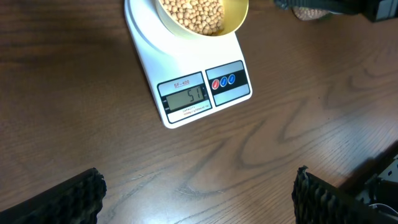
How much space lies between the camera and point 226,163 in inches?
12.18

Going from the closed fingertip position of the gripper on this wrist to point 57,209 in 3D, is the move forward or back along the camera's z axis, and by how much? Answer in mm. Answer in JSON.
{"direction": "back", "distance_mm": 27}

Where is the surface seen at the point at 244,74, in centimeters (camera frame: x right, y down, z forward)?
(6.8, -5.8, 31.7)

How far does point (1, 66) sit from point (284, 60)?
40.9 cm

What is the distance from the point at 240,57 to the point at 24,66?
10.98 inches

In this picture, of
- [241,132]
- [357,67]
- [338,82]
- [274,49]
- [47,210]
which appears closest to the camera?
[47,210]

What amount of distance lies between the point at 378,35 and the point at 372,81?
13.7 cm

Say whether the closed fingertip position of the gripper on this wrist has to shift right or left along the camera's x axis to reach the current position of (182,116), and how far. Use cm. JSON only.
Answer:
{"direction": "left", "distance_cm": 2.4}

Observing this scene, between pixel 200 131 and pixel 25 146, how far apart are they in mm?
207

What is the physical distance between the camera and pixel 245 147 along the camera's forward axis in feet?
1.071

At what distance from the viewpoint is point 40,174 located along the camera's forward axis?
0.221 metres

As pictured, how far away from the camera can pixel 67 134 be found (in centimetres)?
23.4

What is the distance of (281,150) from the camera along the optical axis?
0.354 metres

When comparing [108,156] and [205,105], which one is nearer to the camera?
[108,156]

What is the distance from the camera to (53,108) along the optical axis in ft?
0.760

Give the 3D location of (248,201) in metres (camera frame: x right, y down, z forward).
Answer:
(0.075, 0.141, 0.317)

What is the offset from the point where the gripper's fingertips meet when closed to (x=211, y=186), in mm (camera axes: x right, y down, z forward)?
(17, 76, 201)

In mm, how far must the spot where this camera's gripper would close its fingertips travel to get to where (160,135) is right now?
189

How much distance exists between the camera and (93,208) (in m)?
0.091

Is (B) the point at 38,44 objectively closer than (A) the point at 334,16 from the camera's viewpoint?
Yes

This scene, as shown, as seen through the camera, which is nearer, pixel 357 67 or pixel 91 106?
pixel 91 106

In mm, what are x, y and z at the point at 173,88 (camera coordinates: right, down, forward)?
(-37, -32, 269)

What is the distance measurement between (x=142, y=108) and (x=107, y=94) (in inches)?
1.83

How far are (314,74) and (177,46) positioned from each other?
0.989 ft

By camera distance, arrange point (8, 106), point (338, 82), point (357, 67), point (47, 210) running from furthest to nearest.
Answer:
point (357, 67)
point (338, 82)
point (8, 106)
point (47, 210)

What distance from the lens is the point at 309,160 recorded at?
0.378 metres

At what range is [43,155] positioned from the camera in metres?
0.223
